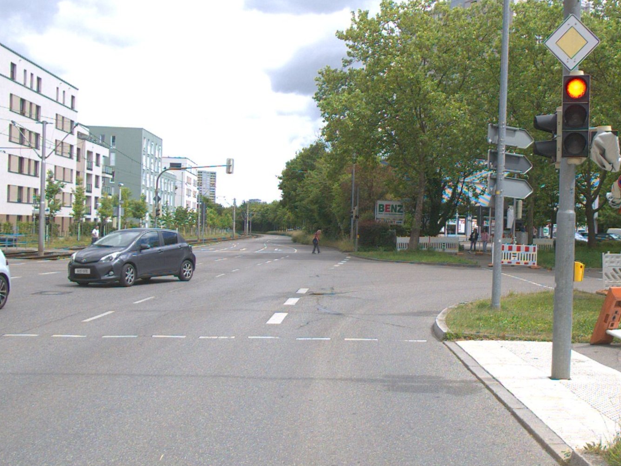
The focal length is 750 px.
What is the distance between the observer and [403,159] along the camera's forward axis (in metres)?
49.4

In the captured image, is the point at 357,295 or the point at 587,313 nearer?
the point at 587,313

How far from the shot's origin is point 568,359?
9.10 meters

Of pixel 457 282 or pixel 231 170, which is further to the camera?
pixel 231 170

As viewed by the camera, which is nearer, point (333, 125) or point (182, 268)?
point (182, 268)

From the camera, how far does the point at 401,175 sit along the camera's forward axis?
161 feet

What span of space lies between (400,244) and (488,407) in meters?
42.7

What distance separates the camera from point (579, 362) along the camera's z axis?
8910 millimetres

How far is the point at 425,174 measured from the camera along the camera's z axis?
5469 cm

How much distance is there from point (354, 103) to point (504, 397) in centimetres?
3616

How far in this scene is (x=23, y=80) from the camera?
260ft

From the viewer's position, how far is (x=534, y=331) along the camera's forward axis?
11.0 m

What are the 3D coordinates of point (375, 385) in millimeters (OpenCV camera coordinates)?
(662, 1485, 7675)

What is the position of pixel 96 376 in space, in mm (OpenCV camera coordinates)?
(-2297, 1474, 8262)

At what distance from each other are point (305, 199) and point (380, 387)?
223 feet

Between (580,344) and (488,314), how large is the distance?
228 cm

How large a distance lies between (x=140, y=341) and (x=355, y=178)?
47710mm

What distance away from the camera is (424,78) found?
40575 mm

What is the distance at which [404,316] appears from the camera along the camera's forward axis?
539 inches

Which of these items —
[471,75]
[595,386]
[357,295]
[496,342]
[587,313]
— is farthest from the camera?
[471,75]

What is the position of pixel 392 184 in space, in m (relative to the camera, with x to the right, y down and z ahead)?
(5.81, -3.28, 52.77)

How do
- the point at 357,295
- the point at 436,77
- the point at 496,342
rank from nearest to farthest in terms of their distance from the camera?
the point at 496,342
the point at 357,295
the point at 436,77

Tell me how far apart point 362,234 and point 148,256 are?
33603mm
